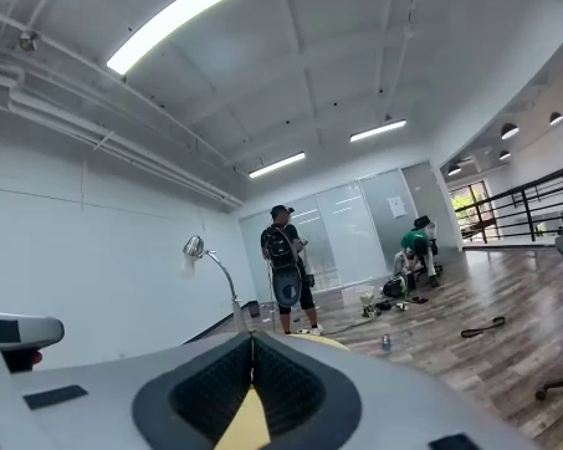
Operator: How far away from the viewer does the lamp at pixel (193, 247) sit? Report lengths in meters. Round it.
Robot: 0.49 m.
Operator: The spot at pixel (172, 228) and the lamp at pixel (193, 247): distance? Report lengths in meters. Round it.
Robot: 2.93 m.
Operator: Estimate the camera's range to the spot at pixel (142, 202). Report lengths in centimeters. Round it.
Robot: 245 cm.
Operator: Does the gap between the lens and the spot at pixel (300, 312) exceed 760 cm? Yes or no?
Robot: No.
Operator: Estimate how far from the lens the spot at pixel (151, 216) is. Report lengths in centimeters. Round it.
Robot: 254 cm.
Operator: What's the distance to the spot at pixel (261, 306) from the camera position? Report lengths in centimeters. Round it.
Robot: 430 cm.
